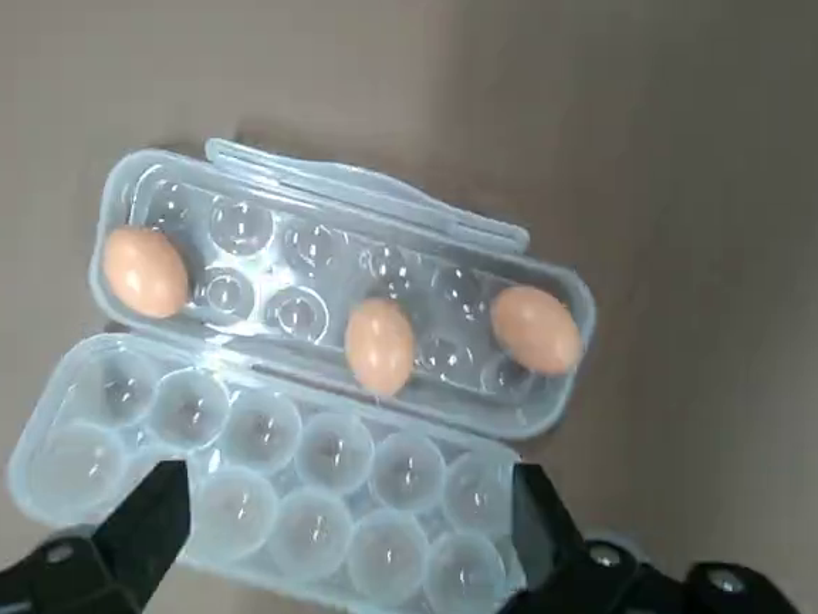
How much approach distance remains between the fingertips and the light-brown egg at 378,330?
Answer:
0.167 m
